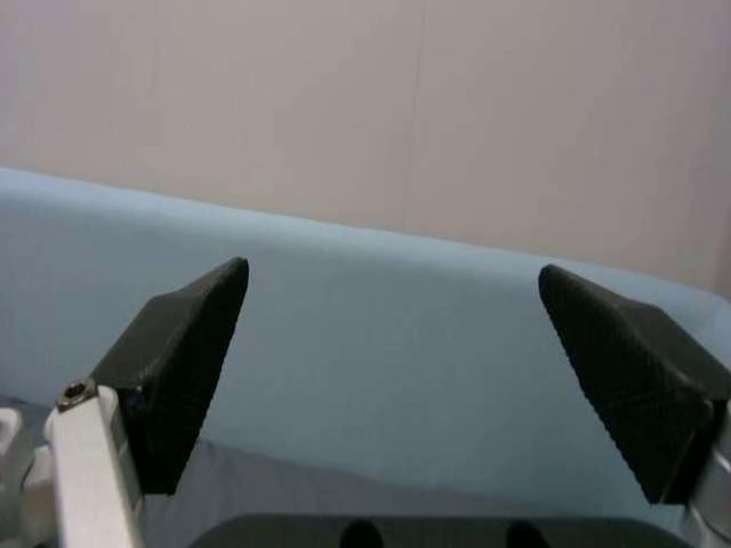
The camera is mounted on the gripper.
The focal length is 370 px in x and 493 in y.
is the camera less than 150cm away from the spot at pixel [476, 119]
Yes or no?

Yes

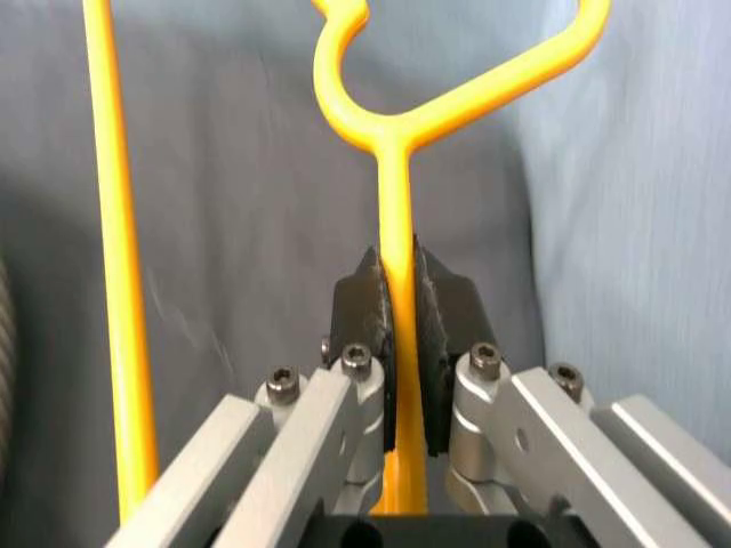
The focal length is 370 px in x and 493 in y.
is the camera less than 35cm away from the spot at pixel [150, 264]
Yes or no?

Yes

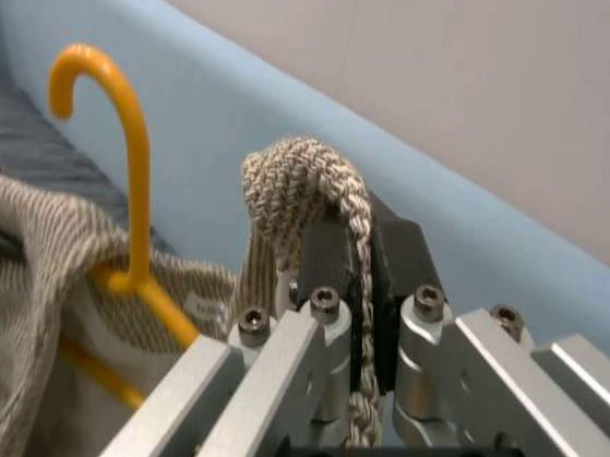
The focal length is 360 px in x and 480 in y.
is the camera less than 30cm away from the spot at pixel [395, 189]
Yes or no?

No

